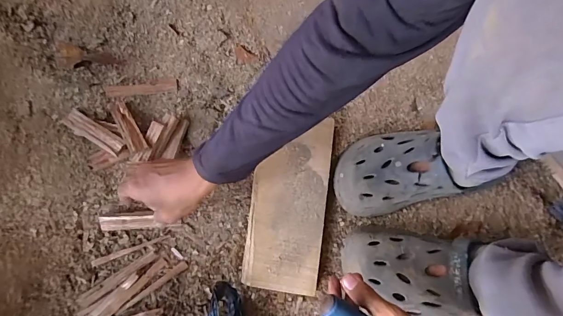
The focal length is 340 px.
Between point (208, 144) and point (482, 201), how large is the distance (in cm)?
45.4

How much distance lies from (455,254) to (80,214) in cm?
52.8

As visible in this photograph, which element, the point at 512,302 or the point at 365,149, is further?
the point at 365,149

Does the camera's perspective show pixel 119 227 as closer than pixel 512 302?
No

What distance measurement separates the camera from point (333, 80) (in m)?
0.329

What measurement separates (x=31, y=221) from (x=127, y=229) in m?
0.134

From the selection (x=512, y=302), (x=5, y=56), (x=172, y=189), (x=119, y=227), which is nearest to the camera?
(x=512, y=302)

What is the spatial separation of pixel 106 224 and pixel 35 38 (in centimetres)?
36.7

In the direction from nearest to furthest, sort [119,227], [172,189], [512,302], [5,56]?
[512,302] → [172,189] → [119,227] → [5,56]

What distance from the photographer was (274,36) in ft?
2.019

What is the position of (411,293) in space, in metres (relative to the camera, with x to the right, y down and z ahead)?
(0.176, 0.183, 0.458)

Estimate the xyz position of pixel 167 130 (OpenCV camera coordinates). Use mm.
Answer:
(-174, -42, 517)

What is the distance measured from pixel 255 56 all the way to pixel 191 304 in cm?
41.5

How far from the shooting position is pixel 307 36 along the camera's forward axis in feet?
1.083

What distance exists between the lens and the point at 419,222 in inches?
21.21

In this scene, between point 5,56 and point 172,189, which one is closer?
point 172,189

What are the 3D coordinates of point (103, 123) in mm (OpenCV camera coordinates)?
(-284, -55, 541)

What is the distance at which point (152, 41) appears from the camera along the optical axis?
624mm

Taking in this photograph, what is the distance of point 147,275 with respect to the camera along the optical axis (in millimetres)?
492

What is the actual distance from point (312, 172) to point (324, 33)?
0.778ft

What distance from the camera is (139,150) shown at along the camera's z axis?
0.499 m

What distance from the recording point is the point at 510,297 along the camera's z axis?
0.993 feet

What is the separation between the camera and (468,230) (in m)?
0.536
